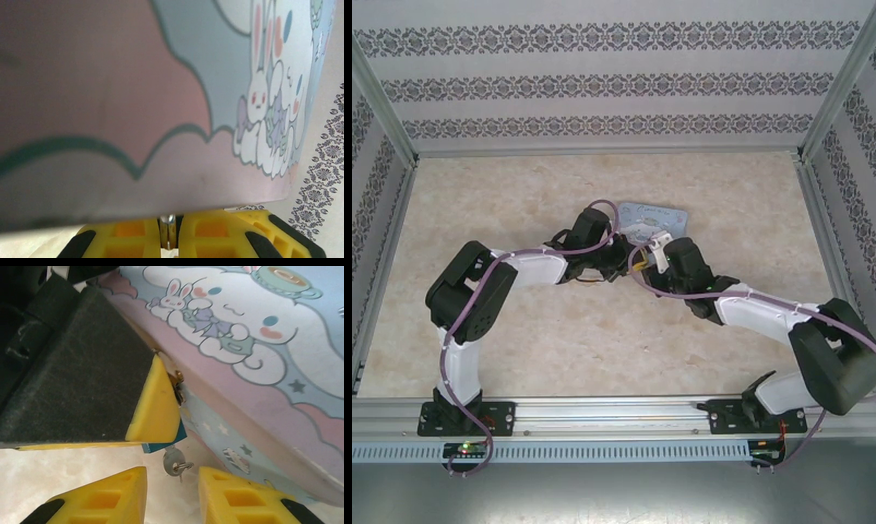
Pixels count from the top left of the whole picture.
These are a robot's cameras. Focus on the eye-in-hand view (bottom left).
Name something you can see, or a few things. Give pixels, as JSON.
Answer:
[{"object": "key", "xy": [174, 462]}, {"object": "padlock", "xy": [159, 447]}]

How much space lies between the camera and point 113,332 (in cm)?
7.5

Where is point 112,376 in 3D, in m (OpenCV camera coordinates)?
(-0.020, -0.007, 0.071)

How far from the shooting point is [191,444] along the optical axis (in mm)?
171

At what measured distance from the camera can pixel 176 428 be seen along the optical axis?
0.344ft

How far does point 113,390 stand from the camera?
0.232 feet

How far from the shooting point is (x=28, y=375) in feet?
0.20

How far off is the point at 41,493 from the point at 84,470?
34 millimetres

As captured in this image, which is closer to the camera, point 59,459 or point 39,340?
point 39,340

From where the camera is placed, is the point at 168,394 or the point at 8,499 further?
the point at 8,499

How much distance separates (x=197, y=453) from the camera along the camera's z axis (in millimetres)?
168

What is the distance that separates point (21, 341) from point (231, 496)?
0.08 metres

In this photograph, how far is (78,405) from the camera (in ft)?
0.21

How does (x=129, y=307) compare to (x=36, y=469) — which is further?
(x=36, y=469)

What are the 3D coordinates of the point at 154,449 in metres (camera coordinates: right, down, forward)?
(-0.008, 0.025, 0.101)

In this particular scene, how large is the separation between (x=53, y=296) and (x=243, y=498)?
9.4 cm

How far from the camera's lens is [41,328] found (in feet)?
0.22

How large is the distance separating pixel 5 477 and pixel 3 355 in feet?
0.48
